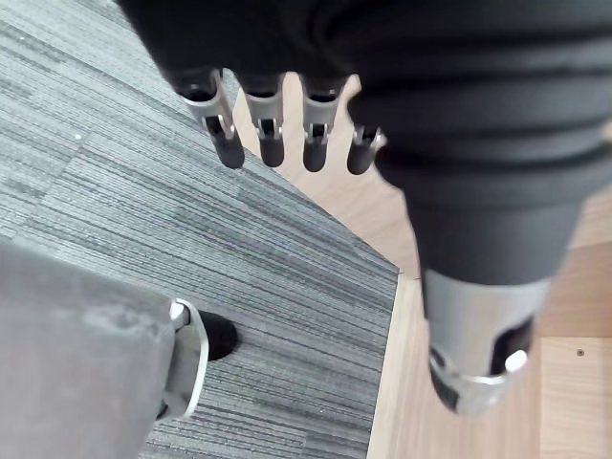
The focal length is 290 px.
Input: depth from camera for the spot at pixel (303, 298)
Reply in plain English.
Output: I'd say 498 millimeters.
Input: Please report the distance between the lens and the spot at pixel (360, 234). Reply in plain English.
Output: About 504 millimeters from the camera.
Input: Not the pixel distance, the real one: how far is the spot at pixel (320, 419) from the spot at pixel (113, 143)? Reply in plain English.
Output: Close to 535 millimeters.
